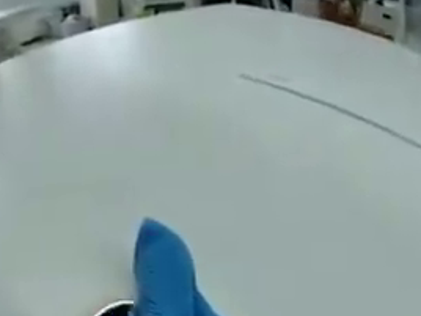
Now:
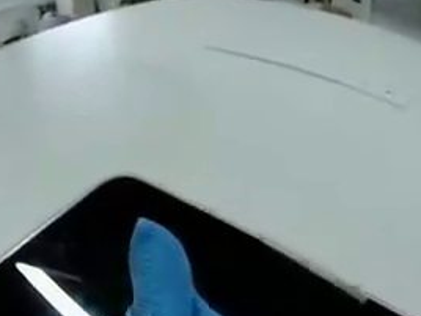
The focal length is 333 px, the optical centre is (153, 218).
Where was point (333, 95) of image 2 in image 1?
[391, 153]
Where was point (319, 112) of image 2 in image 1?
[378, 182]
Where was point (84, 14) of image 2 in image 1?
[104, 22]
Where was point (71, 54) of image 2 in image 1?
[79, 73]
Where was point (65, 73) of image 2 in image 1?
[68, 100]
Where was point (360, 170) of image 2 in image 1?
out of view
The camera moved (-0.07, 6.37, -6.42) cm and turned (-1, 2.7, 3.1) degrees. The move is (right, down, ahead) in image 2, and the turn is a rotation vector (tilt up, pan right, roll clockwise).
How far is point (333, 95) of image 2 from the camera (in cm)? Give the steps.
Same point in image 1: (391, 153)
Lens distortion: too large to triangulate
Depth by eye ≈ 31.5 cm
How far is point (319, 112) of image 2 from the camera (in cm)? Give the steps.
Same point in image 1: (378, 182)
Lens distortion: too large to triangulate
Depth by eye ≈ 28.5 cm
